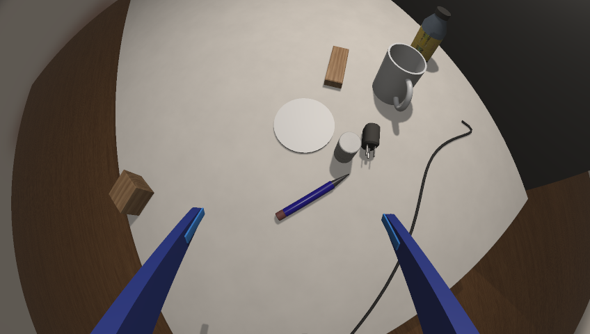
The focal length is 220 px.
Prompt: Which is the far one, the surface at x=152, y=172 or the cylinder seen at x=347, y=147?
Response: the surface at x=152, y=172

Prompt: How far back from the lens is the surface at x=465, y=35?
Response: 36 centimeters

Prompt: Please tell me the depth of the marker seen at x=309, y=198 as seen from the camera.
Response: 30 centimeters

Prompt: Tell me the distance between the camera and the coaster seen at x=304, y=125.
Response: 34 centimeters

Prompt: Depth to the block seen at x=131, y=193, please.
Response: 27 centimeters

Prompt: For this image, determine the depth of the plug seen at x=370, y=138.
Response: 30 centimeters

